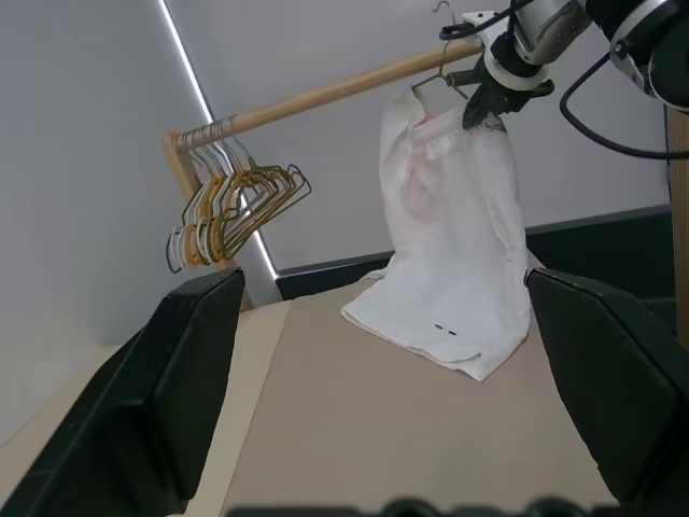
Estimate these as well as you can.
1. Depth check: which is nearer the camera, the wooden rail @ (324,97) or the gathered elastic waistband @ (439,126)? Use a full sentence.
Looking at the wooden rail @ (324,97) and the gathered elastic waistband @ (439,126), the camera sits closer to the gathered elastic waistband.
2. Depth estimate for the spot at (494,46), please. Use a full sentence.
Along the camera's viewing axis, the spot at (494,46) is 42.0 centimetres out.
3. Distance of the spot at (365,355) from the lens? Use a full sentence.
The camera sees the spot at (365,355) at a depth of 51.0 centimetres.
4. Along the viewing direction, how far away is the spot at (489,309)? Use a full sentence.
The spot at (489,309) lies at roughly 51.1 centimetres from the camera.
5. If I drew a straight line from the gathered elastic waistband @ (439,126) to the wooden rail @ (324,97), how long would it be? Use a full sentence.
distance from the gathered elastic waistband @ (439,126) to the wooden rail @ (324,97) is roughly 20.3 centimetres
